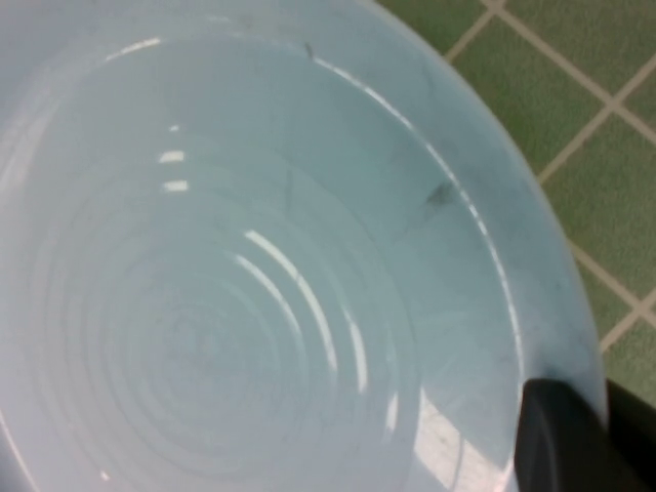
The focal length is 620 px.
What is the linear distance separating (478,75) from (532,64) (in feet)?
0.06

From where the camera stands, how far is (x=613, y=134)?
0.20 metres

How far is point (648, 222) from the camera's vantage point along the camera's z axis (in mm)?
194

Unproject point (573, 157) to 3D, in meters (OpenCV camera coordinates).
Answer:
(0.081, -0.031, 0.199)

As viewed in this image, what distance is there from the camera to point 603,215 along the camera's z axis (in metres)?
0.20

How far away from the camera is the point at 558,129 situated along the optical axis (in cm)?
20.0

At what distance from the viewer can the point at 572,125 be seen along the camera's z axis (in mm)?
199

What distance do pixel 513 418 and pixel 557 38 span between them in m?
0.13

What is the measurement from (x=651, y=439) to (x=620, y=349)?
0.12 metres

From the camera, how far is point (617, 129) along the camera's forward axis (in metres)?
0.20

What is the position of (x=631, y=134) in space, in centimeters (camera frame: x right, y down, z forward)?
(9.8, -3.7, 19.6)

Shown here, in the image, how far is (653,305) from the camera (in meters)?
0.19

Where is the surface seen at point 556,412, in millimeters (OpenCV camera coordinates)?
(37, 25, 98)

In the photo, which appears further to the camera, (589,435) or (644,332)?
(644,332)

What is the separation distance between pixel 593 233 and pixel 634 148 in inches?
1.15

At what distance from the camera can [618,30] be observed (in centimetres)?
19.6

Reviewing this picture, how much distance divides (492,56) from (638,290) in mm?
88

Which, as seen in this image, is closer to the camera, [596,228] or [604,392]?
[604,392]

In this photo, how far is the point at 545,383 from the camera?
0.363ft

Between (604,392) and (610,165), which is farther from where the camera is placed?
(610,165)

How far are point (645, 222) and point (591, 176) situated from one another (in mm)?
21
